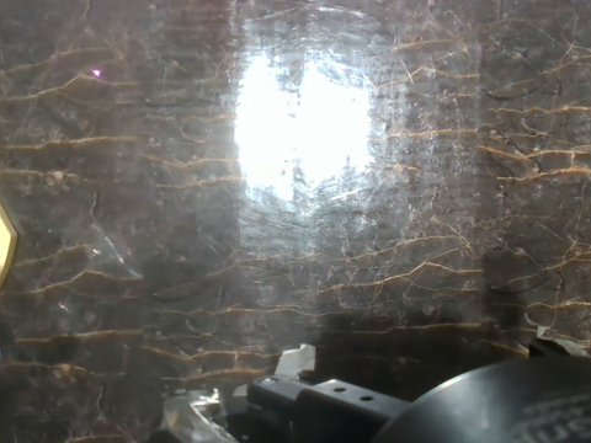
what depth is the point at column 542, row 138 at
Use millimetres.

About 412 millimetres.

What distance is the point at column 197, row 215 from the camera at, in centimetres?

42.9 centimetres or so.

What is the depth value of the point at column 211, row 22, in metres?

Close to 0.425 metres.

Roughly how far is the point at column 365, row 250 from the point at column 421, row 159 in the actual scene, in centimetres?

It comes to 8.1 centimetres.

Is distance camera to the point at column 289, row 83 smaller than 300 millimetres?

No

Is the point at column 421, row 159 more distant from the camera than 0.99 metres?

No

